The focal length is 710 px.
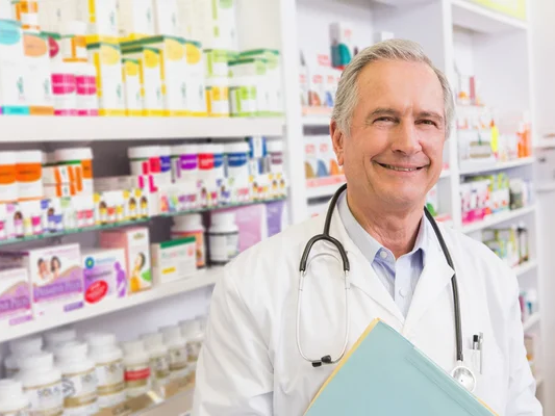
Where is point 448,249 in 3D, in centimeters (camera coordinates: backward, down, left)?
(-199, 11, -48)

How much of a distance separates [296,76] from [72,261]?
1.24m

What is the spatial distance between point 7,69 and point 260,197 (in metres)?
1.09

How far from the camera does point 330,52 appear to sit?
3.53 meters

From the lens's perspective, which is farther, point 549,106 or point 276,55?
point 549,106

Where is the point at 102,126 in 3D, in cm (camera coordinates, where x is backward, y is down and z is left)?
(-215, -24, 52)

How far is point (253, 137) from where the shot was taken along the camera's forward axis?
273 cm

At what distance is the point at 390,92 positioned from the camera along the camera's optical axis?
177 cm

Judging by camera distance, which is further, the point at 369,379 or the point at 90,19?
the point at 90,19

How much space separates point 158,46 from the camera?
2.35 metres

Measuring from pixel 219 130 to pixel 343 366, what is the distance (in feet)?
4.14

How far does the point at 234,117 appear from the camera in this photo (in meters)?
2.71

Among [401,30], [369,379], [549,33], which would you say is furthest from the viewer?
[549,33]

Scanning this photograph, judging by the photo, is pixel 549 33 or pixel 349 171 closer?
pixel 349 171

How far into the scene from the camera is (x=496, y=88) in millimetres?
5385

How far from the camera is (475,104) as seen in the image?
15.0 ft

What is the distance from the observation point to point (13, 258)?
6.69ft

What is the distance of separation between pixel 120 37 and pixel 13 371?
112 cm

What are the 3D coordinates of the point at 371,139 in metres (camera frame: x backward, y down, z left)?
(-1.78, -0.17, -0.23)

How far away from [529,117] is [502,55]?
517 millimetres

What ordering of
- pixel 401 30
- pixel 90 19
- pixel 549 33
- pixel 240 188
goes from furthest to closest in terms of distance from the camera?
pixel 549 33 → pixel 401 30 → pixel 240 188 → pixel 90 19

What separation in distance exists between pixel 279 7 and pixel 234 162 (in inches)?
26.2

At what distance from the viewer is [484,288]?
6.48 feet
